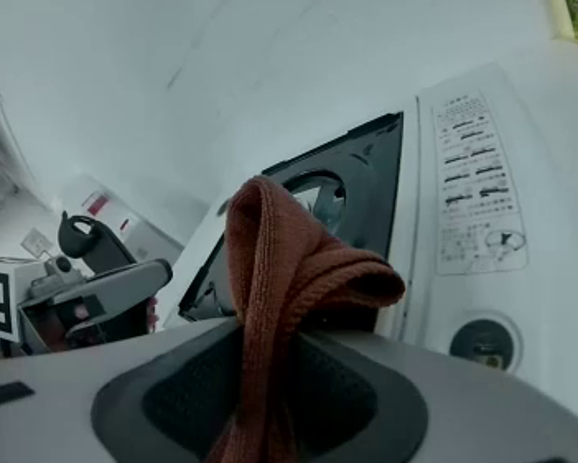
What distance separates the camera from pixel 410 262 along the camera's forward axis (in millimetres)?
121

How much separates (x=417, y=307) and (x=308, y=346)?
0.054 meters

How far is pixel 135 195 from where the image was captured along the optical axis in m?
1.126

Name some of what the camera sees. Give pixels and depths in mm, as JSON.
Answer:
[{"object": "stove", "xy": [461, 206], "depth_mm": 115}, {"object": "cloth", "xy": [280, 303], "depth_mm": 96}]

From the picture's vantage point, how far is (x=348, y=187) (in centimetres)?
19.5

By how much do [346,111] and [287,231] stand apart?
1.296 feet

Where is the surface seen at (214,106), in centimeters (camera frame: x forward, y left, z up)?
(50.0, 16.6, 28.2)

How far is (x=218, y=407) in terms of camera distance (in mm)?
84

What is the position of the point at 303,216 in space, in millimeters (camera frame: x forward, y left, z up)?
(110, -7, 6)

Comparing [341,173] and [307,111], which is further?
[307,111]

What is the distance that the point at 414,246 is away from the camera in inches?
4.89

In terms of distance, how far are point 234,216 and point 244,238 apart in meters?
0.011

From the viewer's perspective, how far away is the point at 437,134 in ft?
0.503

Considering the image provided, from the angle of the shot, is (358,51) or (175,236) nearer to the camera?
(358,51)

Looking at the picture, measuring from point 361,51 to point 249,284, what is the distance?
15.22 inches

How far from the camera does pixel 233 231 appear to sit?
11.3 centimetres

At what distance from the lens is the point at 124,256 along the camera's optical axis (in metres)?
0.784

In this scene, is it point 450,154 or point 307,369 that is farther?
point 450,154
